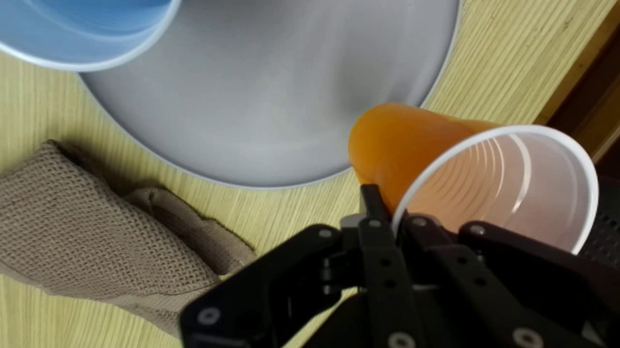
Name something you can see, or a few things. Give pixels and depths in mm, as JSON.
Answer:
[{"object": "orange cup", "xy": [392, 140], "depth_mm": 172}, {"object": "brown cloth", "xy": [106, 231], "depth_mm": 275}]

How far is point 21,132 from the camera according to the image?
0.871ft

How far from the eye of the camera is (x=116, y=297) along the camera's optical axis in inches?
12.14

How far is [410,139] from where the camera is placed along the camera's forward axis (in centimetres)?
15.8

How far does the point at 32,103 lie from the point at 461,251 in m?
0.300

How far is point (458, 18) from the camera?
248 mm

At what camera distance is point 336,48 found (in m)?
0.260

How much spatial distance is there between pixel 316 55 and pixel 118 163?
18.2cm

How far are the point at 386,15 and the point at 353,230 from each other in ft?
0.607

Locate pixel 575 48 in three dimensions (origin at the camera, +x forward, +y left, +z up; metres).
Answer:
(0.288, -0.214, 0.099)

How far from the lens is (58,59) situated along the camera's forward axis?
136 millimetres

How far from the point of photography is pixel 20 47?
0.434 ft

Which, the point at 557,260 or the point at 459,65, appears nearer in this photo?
the point at 557,260

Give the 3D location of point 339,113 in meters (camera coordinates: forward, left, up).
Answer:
(0.285, -0.021, 0.046)

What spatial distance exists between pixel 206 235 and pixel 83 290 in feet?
0.356

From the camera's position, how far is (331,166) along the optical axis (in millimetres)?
302

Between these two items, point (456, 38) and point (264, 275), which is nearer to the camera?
point (264, 275)

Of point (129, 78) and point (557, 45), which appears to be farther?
point (557, 45)
